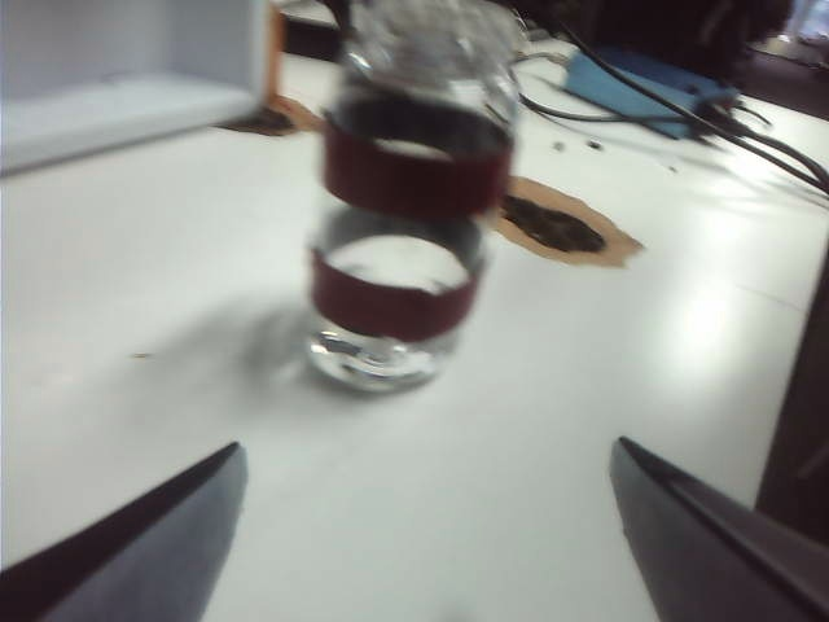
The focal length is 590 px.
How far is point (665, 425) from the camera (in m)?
0.250
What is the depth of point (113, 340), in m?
0.242
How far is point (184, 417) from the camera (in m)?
0.217
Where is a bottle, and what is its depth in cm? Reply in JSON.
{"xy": [421, 113], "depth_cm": 16.2}
